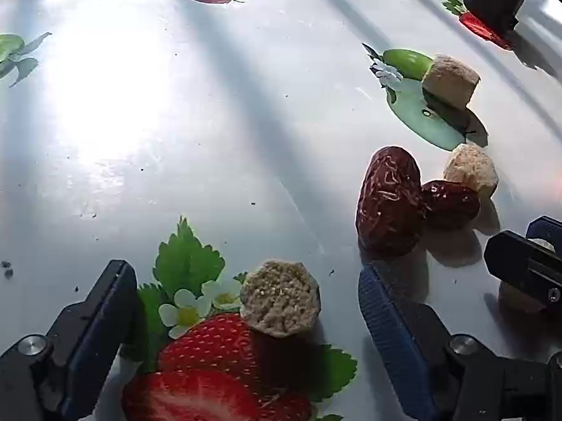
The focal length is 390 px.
Working leftmost-first in the camera view, which should be grasped before the other, the round pale chunk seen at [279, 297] or the dark fruit seen at [452, 206]?
A) the dark fruit B) the round pale chunk
Answer: B
Tracing a straight line with your finger from the round pale chunk toward the dark fruit seen at [452, 206], do you move left or right?
A) left B) right
Answer: B
If this photo were flipped upside down, would the dark fruit seen at [452, 206] appear below the round pale chunk?
A) no B) yes
Answer: B
